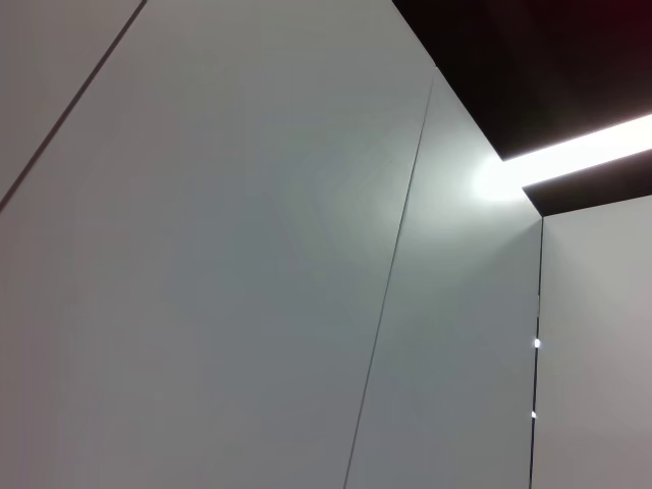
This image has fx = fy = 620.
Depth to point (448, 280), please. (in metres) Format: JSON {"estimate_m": 0.866}
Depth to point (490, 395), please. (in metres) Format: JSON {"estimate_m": 0.887}
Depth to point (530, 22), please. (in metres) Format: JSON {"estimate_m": 2.644}
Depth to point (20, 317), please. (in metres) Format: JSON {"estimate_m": 0.421}
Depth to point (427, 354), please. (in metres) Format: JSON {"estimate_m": 0.785}
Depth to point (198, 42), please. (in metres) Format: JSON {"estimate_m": 0.590}
